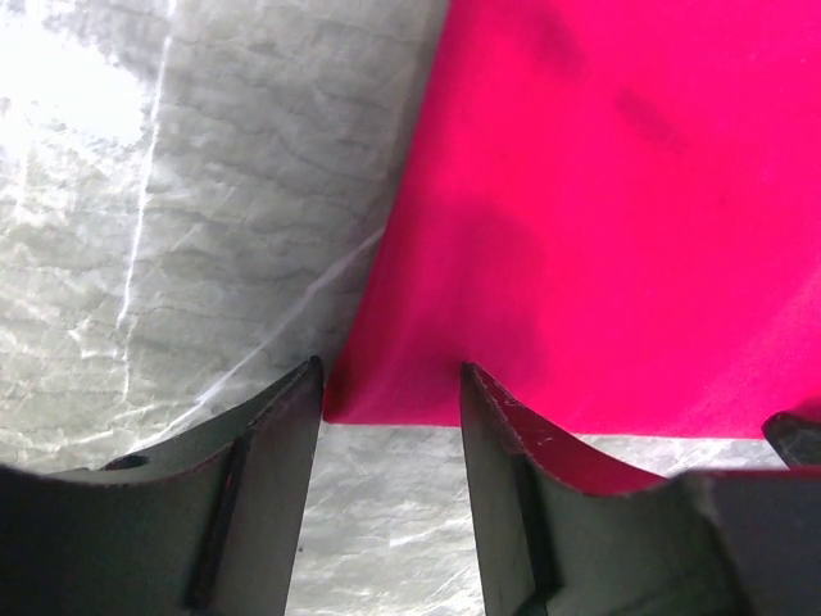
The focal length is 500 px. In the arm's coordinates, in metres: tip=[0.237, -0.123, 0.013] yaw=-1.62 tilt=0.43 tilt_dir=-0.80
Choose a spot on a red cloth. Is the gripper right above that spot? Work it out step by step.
Red cloth: pixel (603, 236)
Going straight down, the gripper lands at: (388, 370)
Offset right in the picture ≈ 0.062 m
Offset up in the picture ≈ 0.037 m
Picture right, in the arm's axes = (cos(yaw), sin(yaw)) = (cos(-1.62), sin(-1.62)) = (-0.049, -0.999)
Picture up, in the arm's axes = (-sin(yaw), cos(yaw)) = (0.999, -0.049)
Move = offset right × picture right + offset up × picture up = 0.062 × (-0.049, -0.999) + 0.037 × (0.999, -0.049) = (0.034, -0.064) m
Goal = tip + move = (0.237, -0.123) + (0.034, -0.064) = (0.271, -0.187) m
Distance to move = √(0.034² + (-0.064)²) = 0.072 m
Lined up (within 0.02 m)? 0.072 ≥ 0.02, so no
